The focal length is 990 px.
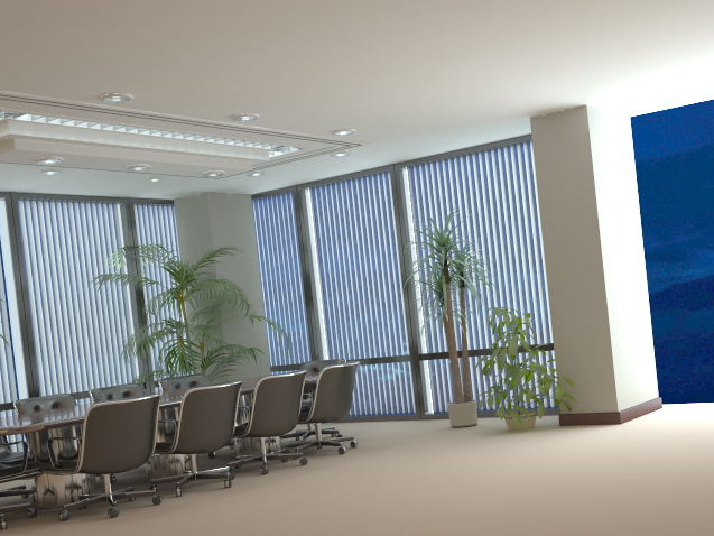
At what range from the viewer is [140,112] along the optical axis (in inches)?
309

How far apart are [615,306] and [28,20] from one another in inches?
237

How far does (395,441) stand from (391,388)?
2196 mm

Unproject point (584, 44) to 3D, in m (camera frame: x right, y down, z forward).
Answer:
(1.64, -1.60, 7.17)

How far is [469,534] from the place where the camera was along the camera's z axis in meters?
5.35

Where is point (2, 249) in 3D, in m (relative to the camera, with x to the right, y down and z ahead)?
(-3.85, -0.19, 11.01)

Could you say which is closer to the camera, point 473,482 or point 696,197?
point 473,482

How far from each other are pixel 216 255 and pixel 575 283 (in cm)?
487

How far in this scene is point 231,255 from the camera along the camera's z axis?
1190 centimetres

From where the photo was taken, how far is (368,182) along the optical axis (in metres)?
12.1

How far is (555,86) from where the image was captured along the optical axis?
848cm

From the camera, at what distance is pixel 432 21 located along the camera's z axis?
6.27 metres

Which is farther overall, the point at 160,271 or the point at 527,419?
the point at 160,271

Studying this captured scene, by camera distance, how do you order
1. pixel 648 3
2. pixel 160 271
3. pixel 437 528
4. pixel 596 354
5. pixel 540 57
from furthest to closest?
pixel 160 271 → pixel 596 354 → pixel 540 57 → pixel 648 3 → pixel 437 528

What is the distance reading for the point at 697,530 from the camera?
4.83 meters

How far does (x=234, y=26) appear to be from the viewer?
5982 millimetres

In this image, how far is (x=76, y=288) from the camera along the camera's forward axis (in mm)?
11700

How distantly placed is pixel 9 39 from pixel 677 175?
103 feet

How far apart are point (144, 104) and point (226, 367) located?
17.3 ft

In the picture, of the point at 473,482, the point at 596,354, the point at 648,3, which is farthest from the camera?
the point at 596,354

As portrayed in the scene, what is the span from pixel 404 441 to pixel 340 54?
172 inches

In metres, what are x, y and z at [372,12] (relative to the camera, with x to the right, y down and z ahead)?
(0.10, -1.50, 5.98)

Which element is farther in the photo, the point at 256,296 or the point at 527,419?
the point at 256,296
